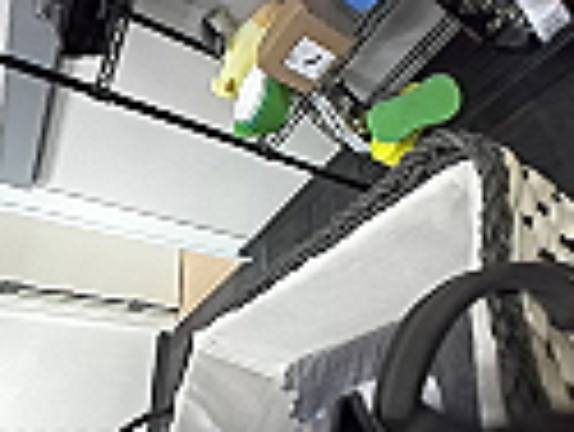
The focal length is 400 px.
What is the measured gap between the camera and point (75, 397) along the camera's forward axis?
2.736 meters

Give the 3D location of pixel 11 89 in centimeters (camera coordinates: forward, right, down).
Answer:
(129.7, -85.6, -39.4)

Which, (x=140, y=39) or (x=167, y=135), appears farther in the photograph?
(x=167, y=135)

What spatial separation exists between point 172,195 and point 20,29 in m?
0.838

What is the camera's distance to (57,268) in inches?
111.16

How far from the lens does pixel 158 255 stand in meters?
3.204

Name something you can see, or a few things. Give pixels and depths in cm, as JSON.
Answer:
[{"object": "green toy", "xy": [410, 108], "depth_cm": 99.8}]

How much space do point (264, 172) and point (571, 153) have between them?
113.7 centimetres

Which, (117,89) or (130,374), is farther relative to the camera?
(130,374)

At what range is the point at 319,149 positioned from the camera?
164.7cm

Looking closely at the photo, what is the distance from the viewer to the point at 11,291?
2.698 m

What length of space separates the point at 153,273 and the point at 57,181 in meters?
1.555

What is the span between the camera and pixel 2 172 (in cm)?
159.2

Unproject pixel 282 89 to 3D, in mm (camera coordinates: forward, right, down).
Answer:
(959, -10, -301)

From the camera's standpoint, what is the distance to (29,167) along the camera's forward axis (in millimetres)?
1584

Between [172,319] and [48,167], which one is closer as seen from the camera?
[48,167]

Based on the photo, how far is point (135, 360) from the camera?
3038mm

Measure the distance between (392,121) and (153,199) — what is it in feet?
4.021
